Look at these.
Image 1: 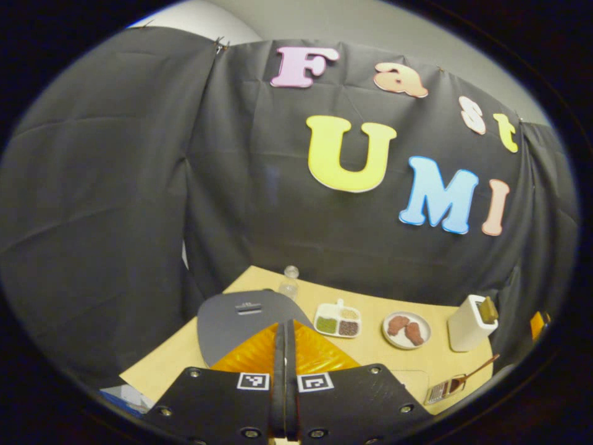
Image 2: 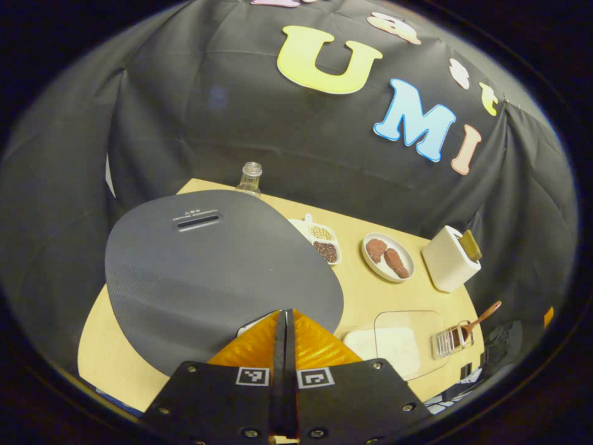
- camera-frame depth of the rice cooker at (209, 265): 155 mm
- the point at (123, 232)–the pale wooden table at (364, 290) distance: 502 mm
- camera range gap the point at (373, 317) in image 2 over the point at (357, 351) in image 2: 93 mm
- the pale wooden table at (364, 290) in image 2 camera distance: 453 mm
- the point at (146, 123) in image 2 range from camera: 429 mm
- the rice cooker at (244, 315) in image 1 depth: 329 mm
